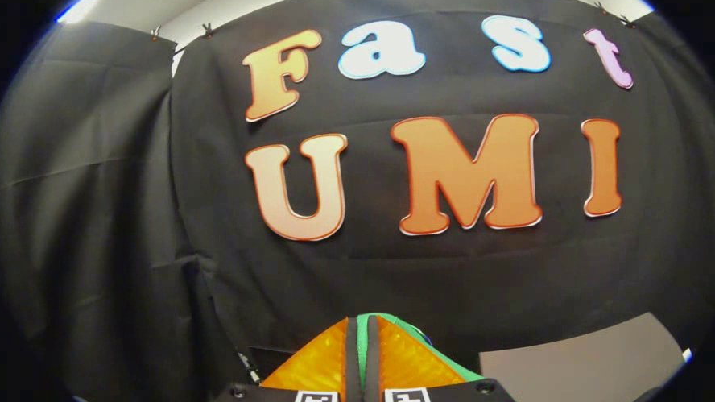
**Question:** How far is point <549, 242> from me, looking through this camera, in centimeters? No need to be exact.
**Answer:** About 57 cm

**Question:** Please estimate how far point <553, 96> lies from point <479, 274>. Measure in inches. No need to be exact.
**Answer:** About 25 in

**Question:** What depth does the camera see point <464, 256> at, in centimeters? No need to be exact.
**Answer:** About 64 cm

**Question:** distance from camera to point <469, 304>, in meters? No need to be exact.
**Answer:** About 0.65 m

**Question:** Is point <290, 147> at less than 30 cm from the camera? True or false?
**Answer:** False

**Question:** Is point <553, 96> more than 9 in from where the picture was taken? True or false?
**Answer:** True

